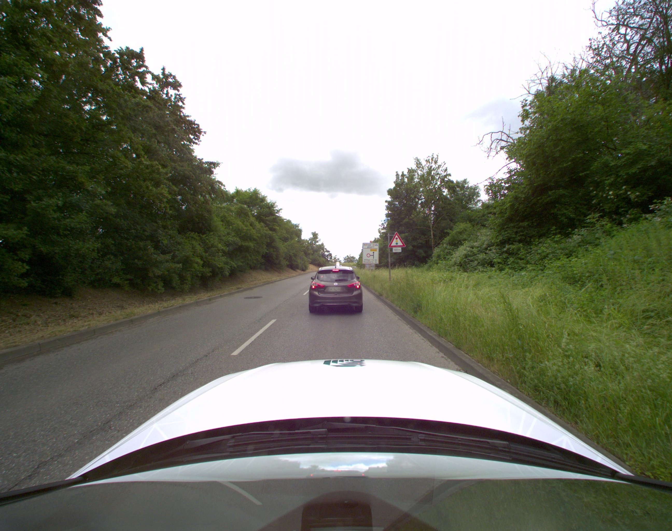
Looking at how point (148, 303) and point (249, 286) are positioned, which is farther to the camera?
point (249, 286)

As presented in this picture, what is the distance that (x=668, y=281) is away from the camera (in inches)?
152

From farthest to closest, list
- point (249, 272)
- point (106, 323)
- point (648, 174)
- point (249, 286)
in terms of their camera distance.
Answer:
point (249, 272), point (249, 286), point (648, 174), point (106, 323)

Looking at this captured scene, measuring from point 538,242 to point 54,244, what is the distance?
20.1 meters

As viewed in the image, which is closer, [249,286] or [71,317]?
[71,317]

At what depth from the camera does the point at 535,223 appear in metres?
16.9

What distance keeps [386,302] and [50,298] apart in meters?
10.1

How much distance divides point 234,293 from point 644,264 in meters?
14.3

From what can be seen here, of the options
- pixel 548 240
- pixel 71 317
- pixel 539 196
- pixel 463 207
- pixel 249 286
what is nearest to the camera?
pixel 71 317

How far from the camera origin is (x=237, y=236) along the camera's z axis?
16523mm

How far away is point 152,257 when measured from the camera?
32.2 ft

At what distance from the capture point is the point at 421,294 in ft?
23.4

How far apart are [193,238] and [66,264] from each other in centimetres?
662

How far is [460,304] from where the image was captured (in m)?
4.83

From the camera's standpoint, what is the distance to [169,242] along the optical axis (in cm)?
1098

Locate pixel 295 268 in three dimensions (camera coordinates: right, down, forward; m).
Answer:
(-8.03, 0.80, 44.76)

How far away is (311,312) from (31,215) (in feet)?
22.9

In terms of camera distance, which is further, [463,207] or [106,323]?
[463,207]

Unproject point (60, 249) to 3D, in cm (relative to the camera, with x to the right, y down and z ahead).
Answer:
(-667, -34, 598)

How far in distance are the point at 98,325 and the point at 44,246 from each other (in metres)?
2.17

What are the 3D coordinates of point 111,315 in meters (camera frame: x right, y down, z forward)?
(-6.32, 1.41, 6.94)

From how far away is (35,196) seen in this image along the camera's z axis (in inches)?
234

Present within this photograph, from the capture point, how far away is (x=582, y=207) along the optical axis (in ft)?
40.0
